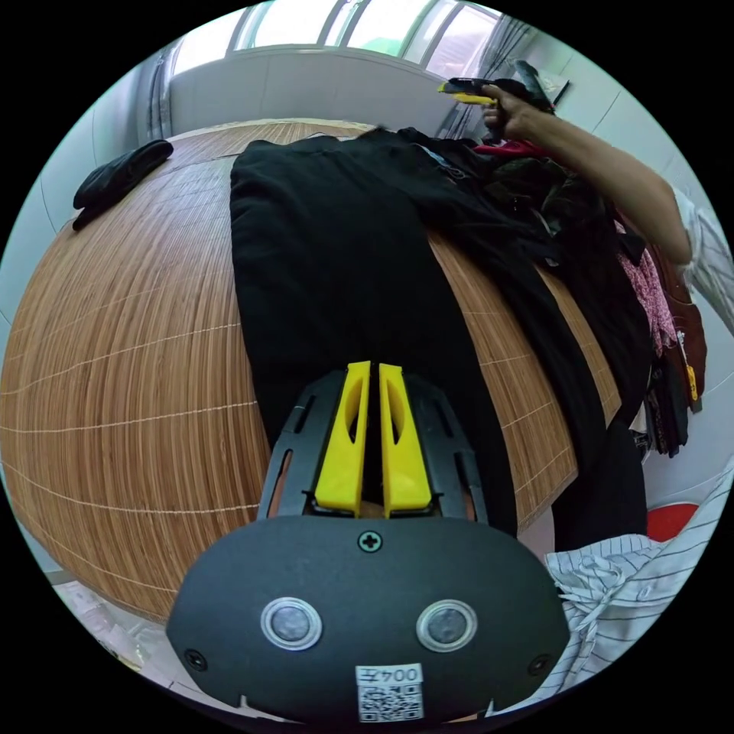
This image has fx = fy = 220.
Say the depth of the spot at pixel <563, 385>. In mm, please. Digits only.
259
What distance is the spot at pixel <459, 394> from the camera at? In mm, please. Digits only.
199
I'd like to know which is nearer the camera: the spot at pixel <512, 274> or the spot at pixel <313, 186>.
spot at pixel <313, 186>
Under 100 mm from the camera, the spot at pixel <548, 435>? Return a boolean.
false
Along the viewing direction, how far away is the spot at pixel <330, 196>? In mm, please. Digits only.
253
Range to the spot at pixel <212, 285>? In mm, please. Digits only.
182
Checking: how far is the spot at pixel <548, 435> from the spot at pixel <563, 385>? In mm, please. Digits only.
91
